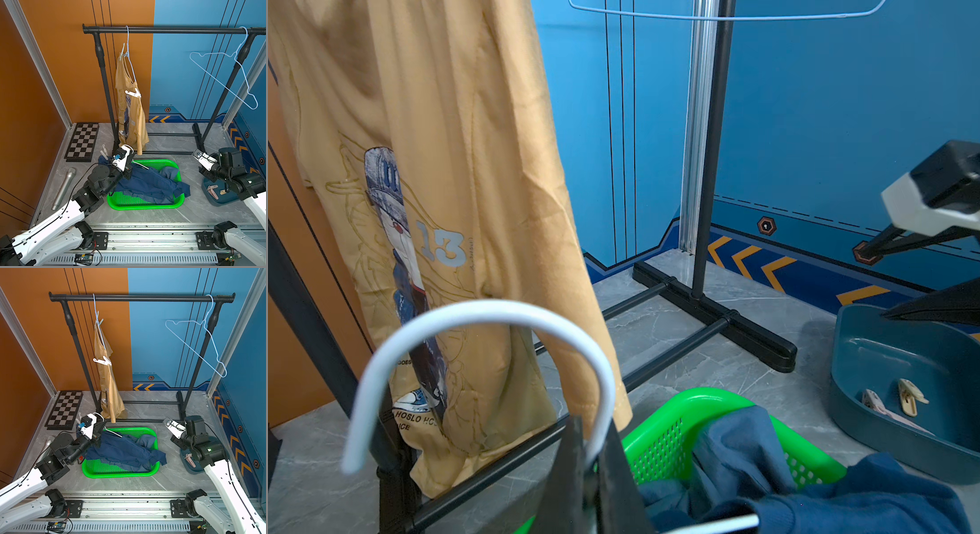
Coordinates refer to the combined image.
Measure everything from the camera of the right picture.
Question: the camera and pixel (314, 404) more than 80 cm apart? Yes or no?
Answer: No.

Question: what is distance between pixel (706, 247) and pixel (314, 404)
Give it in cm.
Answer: 73.5 cm.

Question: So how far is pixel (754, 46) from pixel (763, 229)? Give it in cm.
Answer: 38.4 cm.

